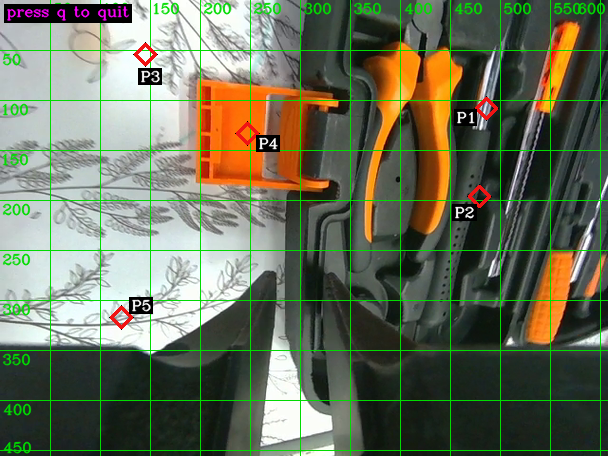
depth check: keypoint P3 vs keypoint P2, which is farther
keypoint P2
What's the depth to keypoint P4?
around 13.7 centimetres
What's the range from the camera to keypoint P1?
around 15.4 centimetres
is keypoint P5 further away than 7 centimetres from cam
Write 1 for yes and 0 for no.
1
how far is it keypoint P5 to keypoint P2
around 16.7 centimetres
